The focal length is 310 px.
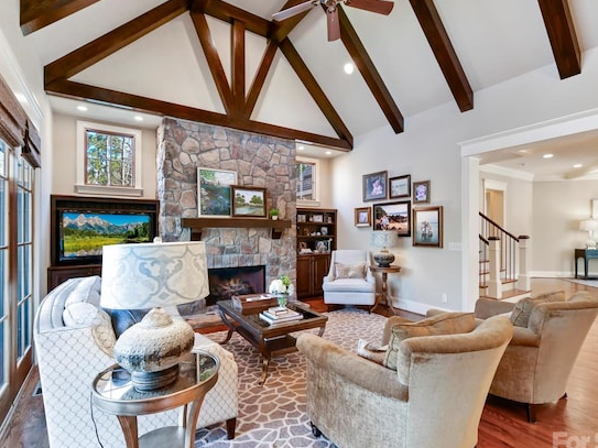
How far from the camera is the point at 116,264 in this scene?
1.37 m

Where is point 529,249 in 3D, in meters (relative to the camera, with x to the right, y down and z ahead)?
(4.82, 0.53, 6.29)

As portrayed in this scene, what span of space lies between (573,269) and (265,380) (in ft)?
30.6

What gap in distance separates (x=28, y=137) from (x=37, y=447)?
239cm

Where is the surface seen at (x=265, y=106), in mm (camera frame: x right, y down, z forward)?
(-577, -2105, 5693)

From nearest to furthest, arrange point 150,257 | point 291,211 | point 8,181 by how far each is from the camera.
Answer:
point 150,257, point 8,181, point 291,211

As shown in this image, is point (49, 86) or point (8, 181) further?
point (49, 86)

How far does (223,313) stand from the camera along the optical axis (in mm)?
3640

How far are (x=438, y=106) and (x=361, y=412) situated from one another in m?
4.70

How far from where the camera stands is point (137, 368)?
1.32m

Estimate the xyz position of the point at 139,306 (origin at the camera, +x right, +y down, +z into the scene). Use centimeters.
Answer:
(-67, 35, 134)

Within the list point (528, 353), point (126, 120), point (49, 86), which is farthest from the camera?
point (126, 120)

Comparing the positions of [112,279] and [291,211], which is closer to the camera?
[112,279]

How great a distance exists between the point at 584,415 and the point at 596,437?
27 centimetres

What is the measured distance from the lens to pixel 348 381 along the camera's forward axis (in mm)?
1639

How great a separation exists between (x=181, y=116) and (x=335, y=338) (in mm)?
3926

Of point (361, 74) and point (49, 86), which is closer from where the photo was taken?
point (49, 86)

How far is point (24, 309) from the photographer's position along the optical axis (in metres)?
3.04

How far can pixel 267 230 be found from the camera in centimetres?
566

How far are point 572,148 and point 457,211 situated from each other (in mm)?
2820

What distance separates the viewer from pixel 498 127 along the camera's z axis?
161 inches

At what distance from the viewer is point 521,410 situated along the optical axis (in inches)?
87.3

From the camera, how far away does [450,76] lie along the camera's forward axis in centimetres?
420
